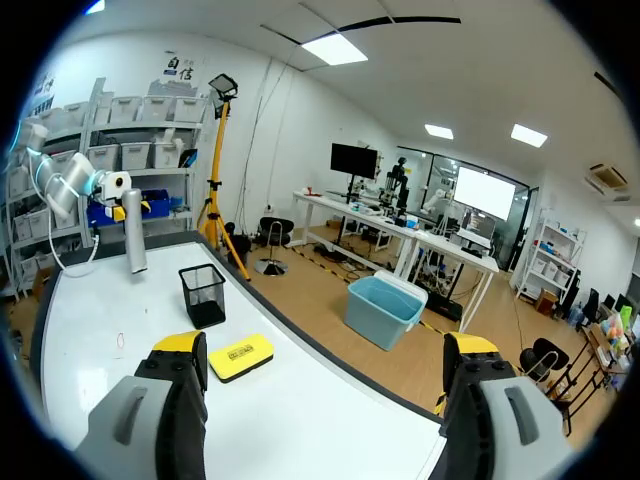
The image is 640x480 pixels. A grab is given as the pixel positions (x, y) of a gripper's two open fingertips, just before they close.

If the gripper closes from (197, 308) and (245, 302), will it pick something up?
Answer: No

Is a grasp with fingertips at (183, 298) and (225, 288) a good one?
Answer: Yes

